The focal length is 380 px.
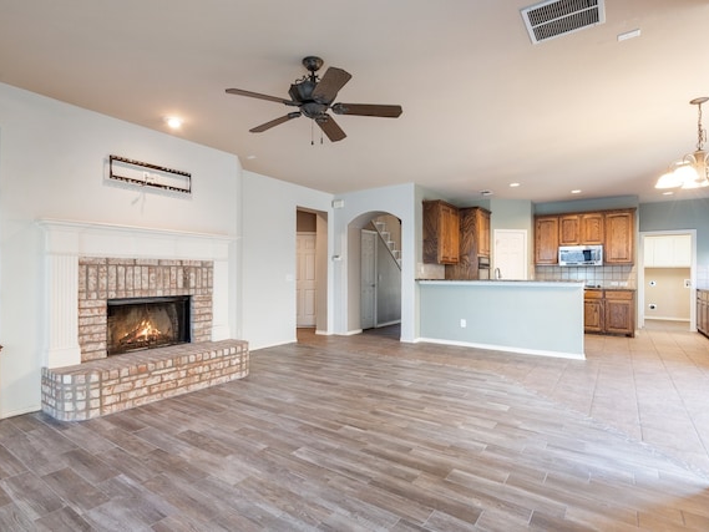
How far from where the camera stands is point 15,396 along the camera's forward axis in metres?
3.17

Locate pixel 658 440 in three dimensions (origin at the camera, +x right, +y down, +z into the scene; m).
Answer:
(2.21, 1.27, 2.83)

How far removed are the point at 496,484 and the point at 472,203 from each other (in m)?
6.87

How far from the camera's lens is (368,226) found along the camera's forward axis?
27.6ft

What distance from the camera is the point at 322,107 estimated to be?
2744 mm

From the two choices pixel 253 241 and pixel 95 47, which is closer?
pixel 95 47

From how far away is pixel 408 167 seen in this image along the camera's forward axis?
5.57 meters

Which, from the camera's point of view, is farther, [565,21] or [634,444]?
[634,444]

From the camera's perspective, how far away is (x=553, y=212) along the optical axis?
8473 millimetres

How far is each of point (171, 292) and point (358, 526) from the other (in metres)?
3.27

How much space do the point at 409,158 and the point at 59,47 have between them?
12.3 ft

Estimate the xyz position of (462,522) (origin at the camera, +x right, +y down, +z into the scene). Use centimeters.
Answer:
(52, 124, 187)

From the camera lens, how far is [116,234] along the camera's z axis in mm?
3684

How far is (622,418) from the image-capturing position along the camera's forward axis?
10.7 feet

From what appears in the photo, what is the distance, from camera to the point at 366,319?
8131 mm

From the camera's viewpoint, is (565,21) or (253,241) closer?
(565,21)

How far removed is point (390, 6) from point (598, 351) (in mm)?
5783

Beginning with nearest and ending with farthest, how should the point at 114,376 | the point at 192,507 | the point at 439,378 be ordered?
1. the point at 192,507
2. the point at 114,376
3. the point at 439,378

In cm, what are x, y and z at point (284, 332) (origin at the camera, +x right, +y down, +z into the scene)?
(-117, 110, 639)

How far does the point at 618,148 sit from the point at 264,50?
436cm

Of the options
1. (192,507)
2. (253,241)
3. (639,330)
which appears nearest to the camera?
(192,507)

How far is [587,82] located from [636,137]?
5.87 ft

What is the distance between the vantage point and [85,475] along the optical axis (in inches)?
88.8
